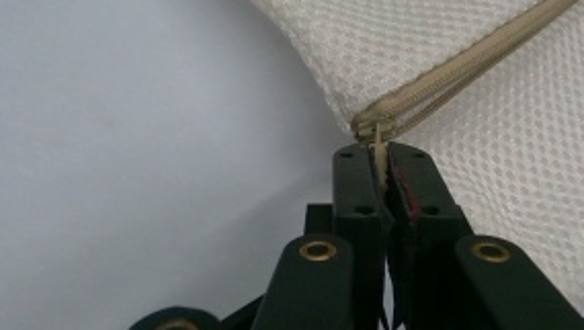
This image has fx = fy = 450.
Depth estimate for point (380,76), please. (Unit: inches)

4.8

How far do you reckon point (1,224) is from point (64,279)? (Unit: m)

0.023

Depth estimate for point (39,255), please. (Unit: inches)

4.7

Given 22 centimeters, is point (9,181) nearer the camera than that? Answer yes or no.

Yes.

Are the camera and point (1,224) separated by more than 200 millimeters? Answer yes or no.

No.

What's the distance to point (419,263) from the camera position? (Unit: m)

0.076

